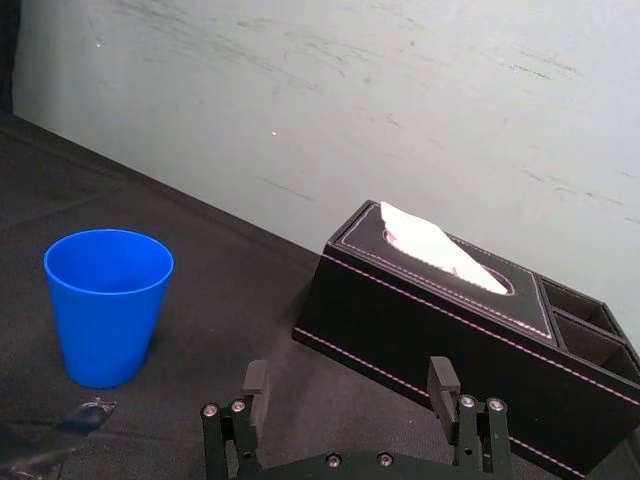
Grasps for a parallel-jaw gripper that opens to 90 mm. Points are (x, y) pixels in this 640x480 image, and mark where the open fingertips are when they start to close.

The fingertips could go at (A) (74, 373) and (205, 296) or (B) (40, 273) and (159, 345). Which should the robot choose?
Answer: B

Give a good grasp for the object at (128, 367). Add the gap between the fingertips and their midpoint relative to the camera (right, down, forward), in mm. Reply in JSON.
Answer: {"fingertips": [[21, 300], [185, 299]], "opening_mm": 85, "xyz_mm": [-125, 32, 230]}

